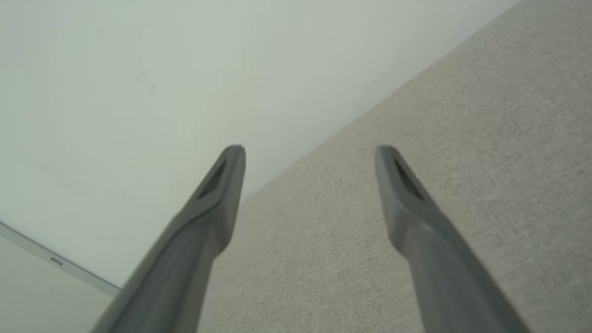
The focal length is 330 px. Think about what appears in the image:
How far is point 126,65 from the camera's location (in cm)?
62.9

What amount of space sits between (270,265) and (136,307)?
1.032 ft

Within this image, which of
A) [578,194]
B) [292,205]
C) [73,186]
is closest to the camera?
[578,194]

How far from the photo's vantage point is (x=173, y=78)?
635mm

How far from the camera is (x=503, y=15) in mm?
357

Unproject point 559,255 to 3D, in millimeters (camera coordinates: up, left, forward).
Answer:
(-49, -143, 175)

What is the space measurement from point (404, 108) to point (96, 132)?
677 mm

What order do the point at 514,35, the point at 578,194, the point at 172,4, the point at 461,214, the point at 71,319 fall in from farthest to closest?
the point at 71,319 → the point at 172,4 → the point at 514,35 → the point at 461,214 → the point at 578,194

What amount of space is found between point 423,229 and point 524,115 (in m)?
0.227

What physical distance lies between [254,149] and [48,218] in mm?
665

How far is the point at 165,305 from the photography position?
65 mm

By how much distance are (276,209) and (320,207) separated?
0.326ft

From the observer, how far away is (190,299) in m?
0.072

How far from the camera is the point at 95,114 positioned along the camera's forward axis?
70.7 centimetres

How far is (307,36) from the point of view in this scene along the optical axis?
0.557 meters

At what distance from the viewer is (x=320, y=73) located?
595mm

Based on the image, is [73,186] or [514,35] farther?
[73,186]

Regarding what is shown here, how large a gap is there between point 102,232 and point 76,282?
233 millimetres

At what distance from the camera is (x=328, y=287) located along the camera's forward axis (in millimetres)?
282

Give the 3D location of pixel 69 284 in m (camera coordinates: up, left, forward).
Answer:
(-0.352, 0.678, 1.021)

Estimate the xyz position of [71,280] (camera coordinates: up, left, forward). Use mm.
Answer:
(-344, 678, 1026)

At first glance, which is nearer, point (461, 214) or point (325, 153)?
point (461, 214)

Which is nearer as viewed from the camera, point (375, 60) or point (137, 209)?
point (375, 60)
